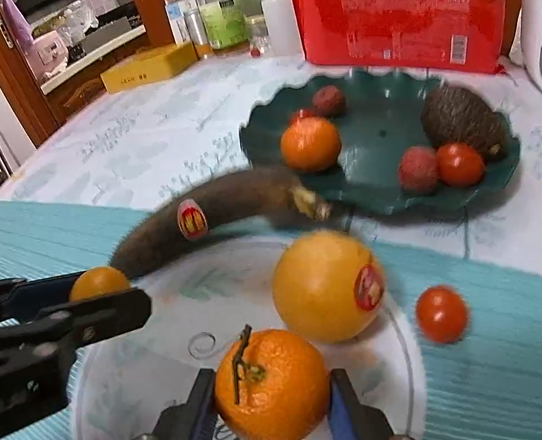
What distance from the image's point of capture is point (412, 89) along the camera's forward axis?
0.34 metres

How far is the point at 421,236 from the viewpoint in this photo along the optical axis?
0.21 m

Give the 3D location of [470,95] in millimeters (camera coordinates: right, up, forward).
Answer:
(150, 103, 223)

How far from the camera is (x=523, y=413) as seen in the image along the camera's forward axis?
0.12m

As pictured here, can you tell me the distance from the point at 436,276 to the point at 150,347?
175 millimetres

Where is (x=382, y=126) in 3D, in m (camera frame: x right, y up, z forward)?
(0.100, 0.089, 0.301)

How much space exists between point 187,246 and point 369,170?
14.6 cm

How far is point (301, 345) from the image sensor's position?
0.10 meters

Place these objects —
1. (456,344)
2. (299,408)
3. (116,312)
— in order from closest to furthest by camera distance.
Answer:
(299,408), (116,312), (456,344)

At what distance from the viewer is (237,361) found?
9.6cm

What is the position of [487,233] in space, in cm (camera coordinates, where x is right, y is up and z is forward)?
(14.4, -0.2, 20.0)

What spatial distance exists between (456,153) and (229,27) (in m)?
0.51

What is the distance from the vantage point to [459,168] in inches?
8.41

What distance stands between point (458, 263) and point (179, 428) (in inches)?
7.13

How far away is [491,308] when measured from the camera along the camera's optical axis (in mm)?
161

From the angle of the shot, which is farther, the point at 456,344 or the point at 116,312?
the point at 456,344

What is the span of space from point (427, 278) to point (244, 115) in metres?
0.28

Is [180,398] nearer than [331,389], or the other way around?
[331,389]

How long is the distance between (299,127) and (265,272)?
11.4cm

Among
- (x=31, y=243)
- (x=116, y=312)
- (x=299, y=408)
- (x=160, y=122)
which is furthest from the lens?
(x=160, y=122)

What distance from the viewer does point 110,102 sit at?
1.945 feet

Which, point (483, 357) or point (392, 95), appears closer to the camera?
point (483, 357)

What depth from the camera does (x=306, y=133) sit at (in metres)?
0.25
